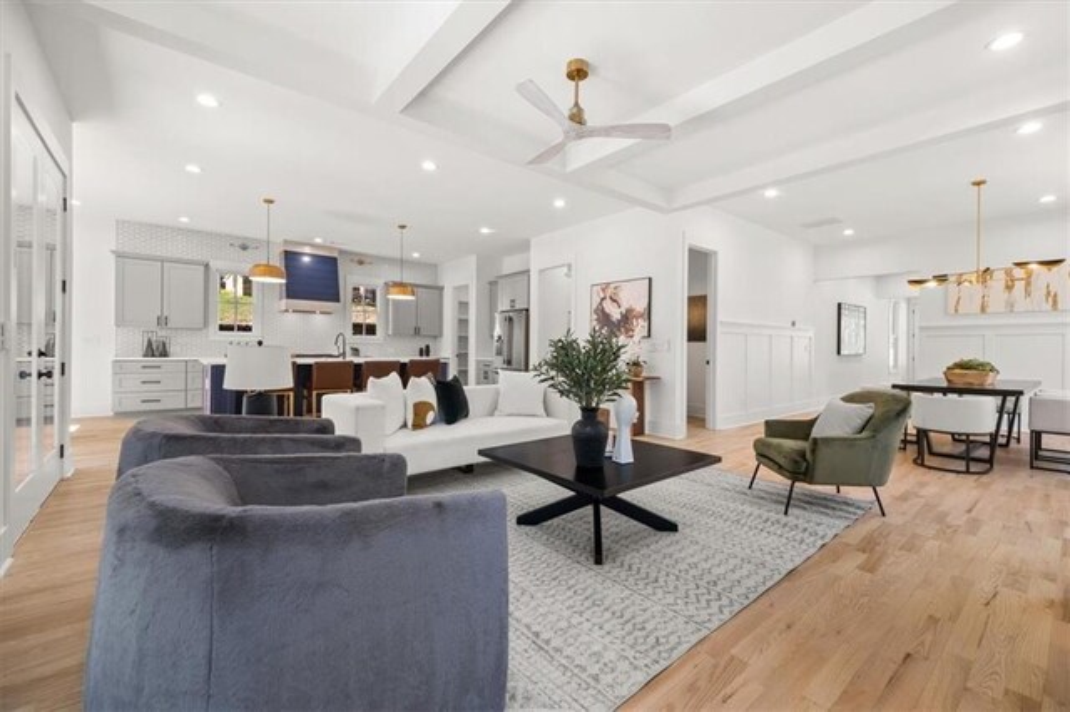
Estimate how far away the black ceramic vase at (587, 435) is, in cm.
269.9
